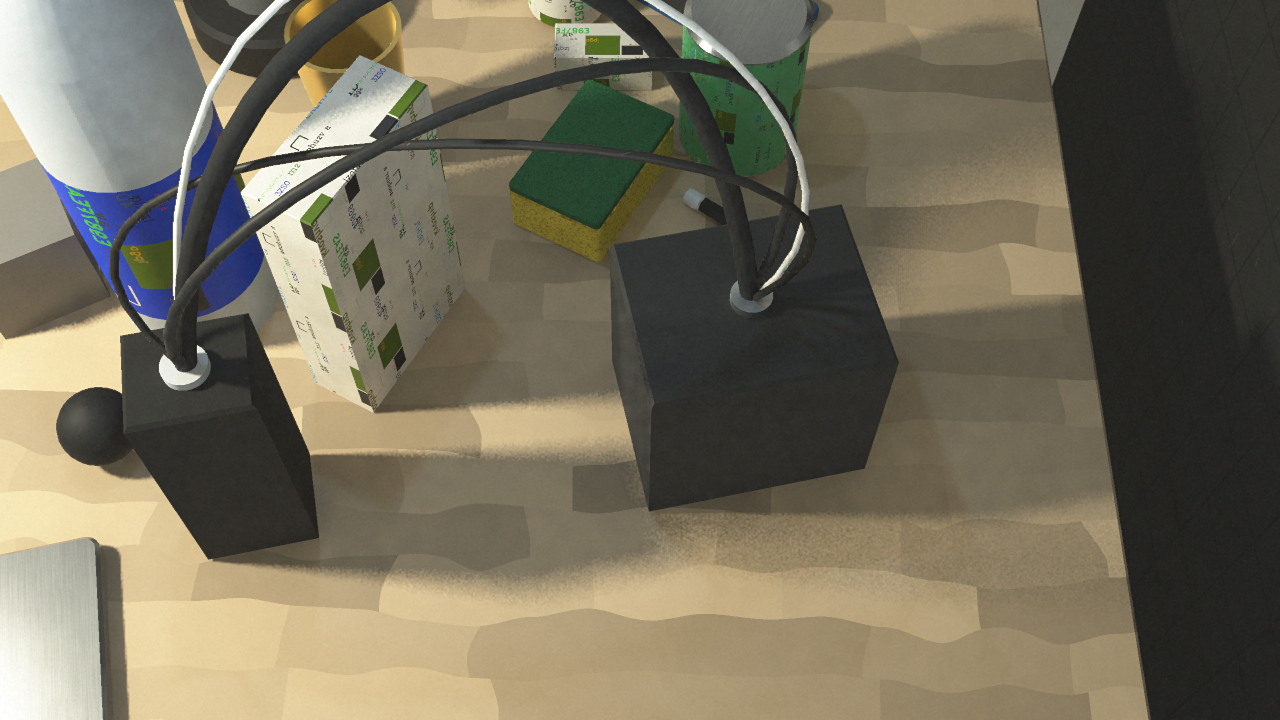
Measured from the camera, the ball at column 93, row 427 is 740 millimeters away.
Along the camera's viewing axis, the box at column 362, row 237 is 686 millimeters out.
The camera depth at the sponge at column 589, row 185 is 824 millimeters.
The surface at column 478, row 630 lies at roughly 726 millimeters from the camera.
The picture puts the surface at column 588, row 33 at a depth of 895 millimeters.
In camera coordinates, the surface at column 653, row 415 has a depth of 665 millimeters.
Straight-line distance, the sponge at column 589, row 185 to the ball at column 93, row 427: 305 millimeters.
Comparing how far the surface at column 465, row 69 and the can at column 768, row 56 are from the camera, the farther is the surface at column 465, row 69.
